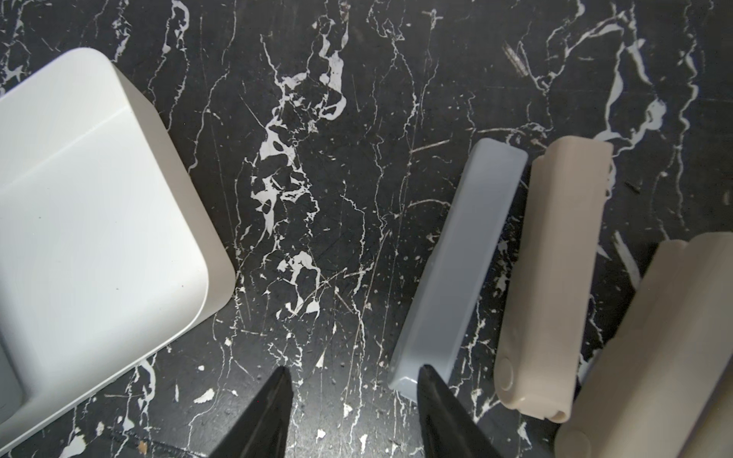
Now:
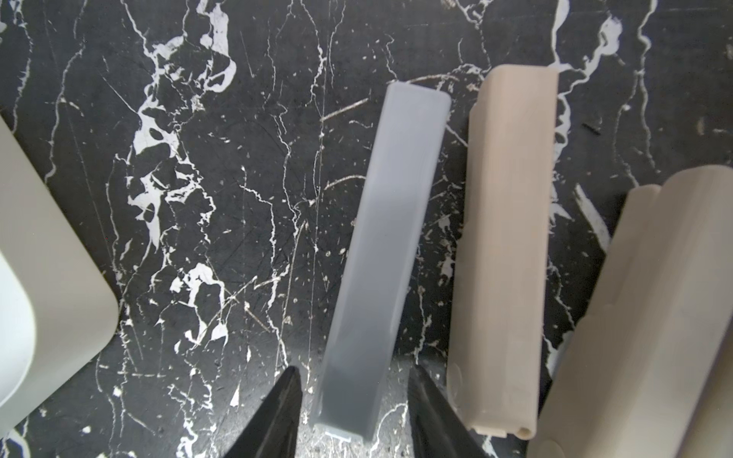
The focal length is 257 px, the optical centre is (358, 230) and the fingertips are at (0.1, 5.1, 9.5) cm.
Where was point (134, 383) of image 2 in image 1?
[242, 337]
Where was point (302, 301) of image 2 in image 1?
[381, 293]
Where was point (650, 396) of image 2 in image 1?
[664, 401]
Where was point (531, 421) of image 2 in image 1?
[567, 408]
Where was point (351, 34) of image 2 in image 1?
[440, 87]
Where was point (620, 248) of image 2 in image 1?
[648, 287]
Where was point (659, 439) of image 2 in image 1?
[669, 435]
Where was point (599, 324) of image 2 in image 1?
[625, 344]
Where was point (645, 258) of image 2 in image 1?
[668, 297]
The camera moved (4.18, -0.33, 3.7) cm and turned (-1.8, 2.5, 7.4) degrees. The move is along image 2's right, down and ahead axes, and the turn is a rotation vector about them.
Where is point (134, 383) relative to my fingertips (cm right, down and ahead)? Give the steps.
Match in image 1: (242, 337)
Lens distortion: small
With the camera's turn undone = (242, 337) rotated by (1.8, -2.5, -7.4) degrees = (244, 344)
Disparity in x = 244 − 134 = 110 px
Pixels from centre = 244 − 358 = -114 px
Depth = (focal length × move right − pixels from centre × move ahead) ÷ disparity = (257 × 4.18 − (-114) × 3.7) ÷ 110 = (1074.26 − (-421.8)) ÷ 110 = 1496.06 ÷ 110 = 13.6 cm
Right of the camera ≈ -11.9 cm
Down from the camera ≈ 7.6 cm
From the fingertips = (right, down, depth) − fingertips = (-11.9, 7.6, 13.6) − (0.1, 5.1, 9.5) = (-12.0, 2.5, 4.1) cm
Between the fingers? no
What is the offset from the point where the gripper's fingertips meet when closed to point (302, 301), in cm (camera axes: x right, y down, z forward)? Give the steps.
Match in image 1: (381, 293)
Lens distortion: small
With the camera's turn undone = (381, 293) rotated by (1.8, -2.5, -7.4) degrees = (377, 282)
Disparity in x = 377 − 302 = 75 px
Pixels from centre = 377 − 358 = 19 px
Depth = (focal length × move right − pixels from centre × move ahead) ÷ disparity = (257 × 4.18 − 19 × 3.7) ÷ 75 = (1074.26 − 70.3) ÷ 75 = 1003.96 ÷ 75 = 13.4 cm
Right of the camera ≈ -2.9 cm
Down from the camera ≈ 3.4 cm
From the fingertips = (right, down, depth) − fingertips = (-2.9, 3.4, 13.4) − (0.1, 5.1, 9.5) = (-3.0, -1.7, 3.9) cm
Between the fingers? no
